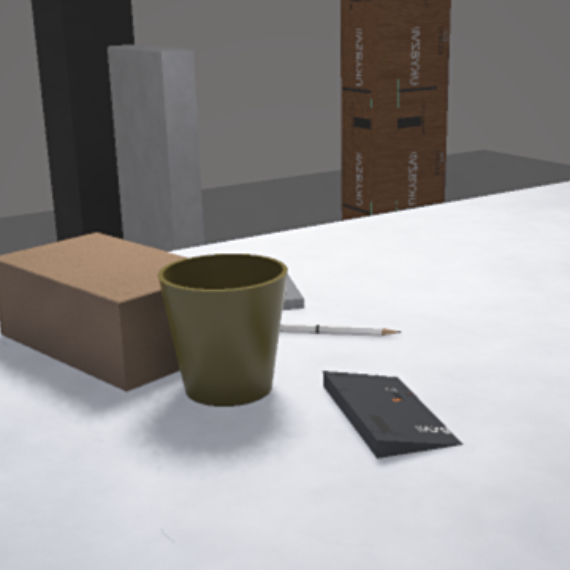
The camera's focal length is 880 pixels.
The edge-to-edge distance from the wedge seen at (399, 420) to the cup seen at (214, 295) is 0.03 m.
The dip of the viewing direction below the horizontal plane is 18 degrees.
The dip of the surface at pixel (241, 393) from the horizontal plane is 81 degrees.
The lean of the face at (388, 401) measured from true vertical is 78 degrees.
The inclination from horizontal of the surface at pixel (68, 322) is 90 degrees.
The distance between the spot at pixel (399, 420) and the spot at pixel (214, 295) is 0.13 m.
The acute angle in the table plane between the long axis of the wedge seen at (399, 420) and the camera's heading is 15 degrees.
